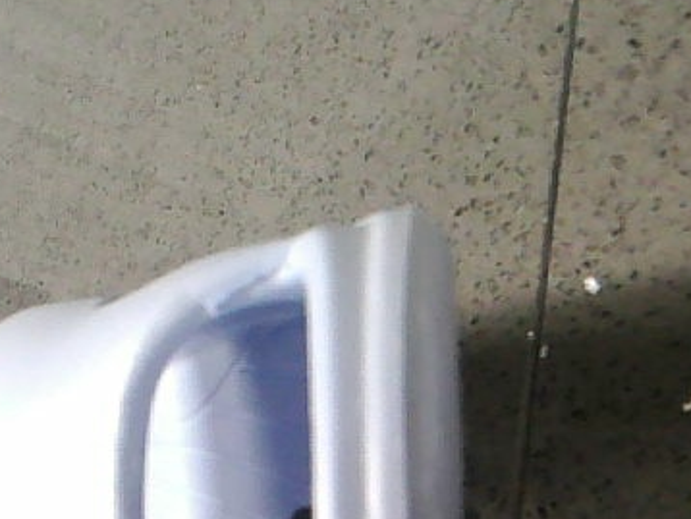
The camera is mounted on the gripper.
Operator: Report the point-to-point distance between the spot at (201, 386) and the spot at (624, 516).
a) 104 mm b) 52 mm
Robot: a
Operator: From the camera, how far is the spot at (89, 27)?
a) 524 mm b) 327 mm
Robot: a
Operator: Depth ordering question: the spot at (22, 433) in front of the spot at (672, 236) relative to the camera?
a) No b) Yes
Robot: b
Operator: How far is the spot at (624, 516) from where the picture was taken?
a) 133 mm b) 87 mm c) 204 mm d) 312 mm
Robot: c
